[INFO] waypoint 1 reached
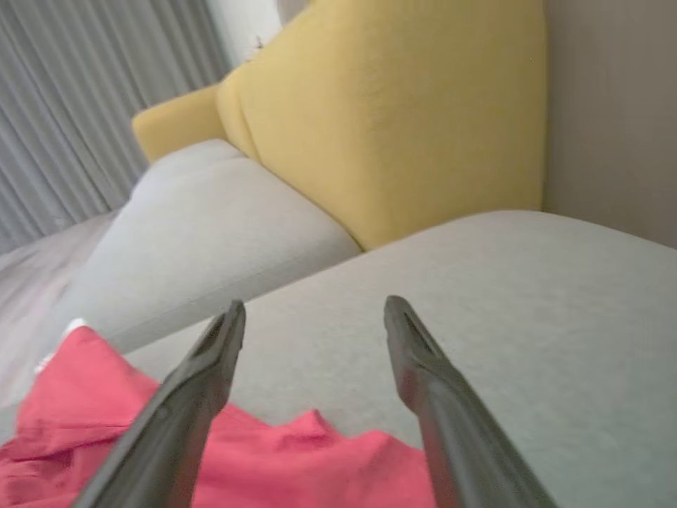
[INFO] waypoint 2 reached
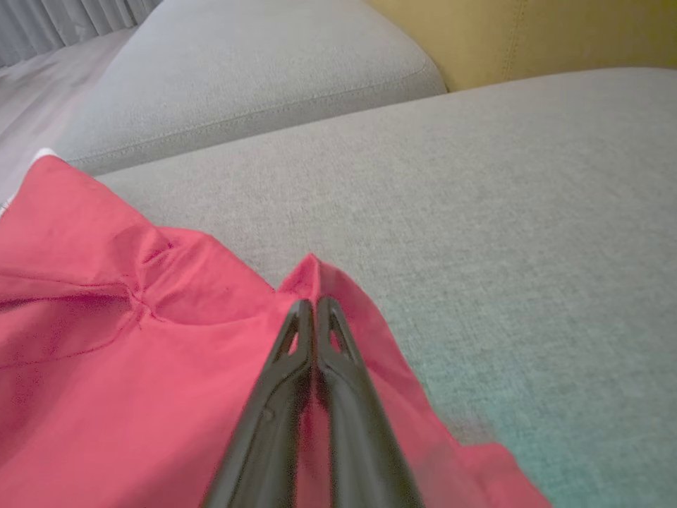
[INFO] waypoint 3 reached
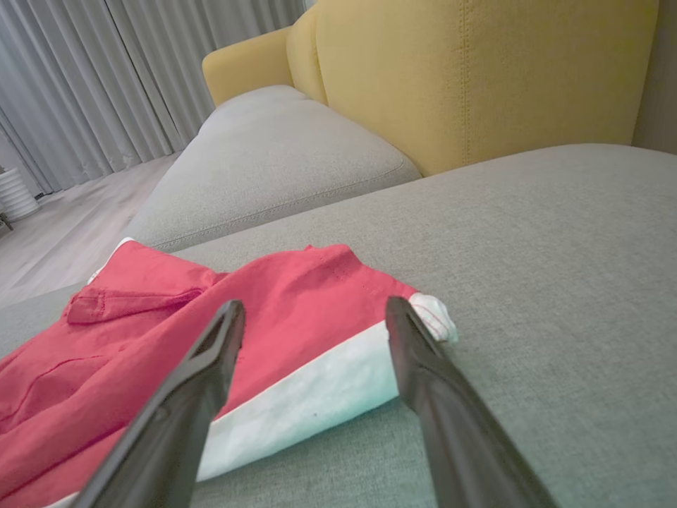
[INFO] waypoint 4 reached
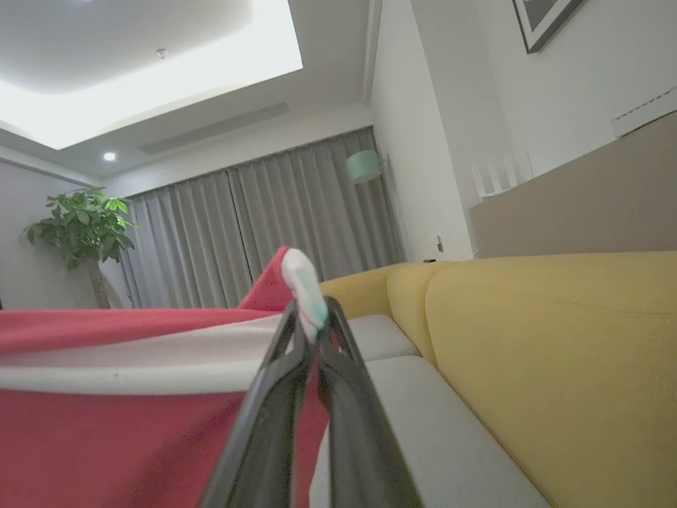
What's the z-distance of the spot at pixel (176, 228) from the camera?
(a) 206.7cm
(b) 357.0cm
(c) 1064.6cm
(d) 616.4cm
b
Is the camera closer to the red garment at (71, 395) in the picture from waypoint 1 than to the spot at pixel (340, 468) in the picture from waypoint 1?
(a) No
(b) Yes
a
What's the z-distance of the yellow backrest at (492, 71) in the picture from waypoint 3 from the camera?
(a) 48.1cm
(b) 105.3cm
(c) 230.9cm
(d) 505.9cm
a
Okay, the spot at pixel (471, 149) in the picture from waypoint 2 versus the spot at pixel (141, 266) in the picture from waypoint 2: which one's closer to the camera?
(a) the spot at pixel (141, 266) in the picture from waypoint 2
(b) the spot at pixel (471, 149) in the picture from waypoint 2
a
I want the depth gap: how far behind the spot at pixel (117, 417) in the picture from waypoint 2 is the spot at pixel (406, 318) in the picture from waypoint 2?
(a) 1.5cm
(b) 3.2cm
b
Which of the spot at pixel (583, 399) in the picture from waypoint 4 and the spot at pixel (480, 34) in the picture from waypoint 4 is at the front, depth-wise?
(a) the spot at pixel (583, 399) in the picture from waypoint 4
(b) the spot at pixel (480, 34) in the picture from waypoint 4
a
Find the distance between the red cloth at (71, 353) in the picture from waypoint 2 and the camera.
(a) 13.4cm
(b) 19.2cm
a
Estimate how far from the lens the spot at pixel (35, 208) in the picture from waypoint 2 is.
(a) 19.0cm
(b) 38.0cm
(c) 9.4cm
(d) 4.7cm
a
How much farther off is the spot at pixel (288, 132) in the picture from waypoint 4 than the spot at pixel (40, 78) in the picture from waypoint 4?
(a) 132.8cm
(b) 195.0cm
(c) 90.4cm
a
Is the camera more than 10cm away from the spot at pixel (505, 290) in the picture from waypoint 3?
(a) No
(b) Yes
b
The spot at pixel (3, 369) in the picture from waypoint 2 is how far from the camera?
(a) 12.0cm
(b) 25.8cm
a
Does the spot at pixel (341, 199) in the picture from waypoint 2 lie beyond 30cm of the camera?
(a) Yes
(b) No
b
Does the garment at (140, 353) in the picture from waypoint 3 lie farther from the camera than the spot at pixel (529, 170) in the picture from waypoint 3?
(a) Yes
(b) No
b
